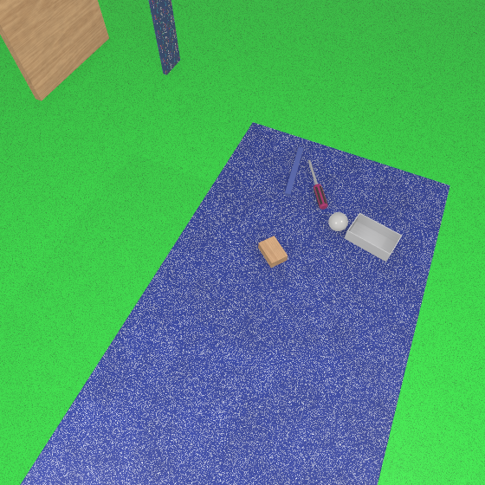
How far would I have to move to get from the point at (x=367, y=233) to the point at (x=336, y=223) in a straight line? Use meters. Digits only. 0.085
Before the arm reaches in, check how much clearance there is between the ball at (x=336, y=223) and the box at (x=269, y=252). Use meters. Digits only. 0.126
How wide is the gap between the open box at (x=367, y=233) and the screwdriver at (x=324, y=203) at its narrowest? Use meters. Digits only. 0.072
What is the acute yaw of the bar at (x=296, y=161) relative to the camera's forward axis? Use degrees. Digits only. 16
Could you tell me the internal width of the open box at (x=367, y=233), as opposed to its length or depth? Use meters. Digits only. 0.056
